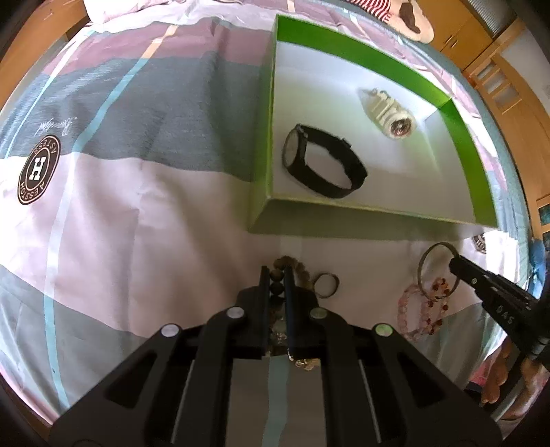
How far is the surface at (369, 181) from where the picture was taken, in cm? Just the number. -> 19.1
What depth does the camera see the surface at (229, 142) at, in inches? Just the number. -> 6.5
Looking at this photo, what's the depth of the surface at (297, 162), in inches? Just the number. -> 5.9
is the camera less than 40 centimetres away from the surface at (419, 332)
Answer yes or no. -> yes
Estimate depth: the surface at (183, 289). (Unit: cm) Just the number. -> 12.9
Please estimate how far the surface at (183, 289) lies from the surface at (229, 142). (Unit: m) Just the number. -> 0.120
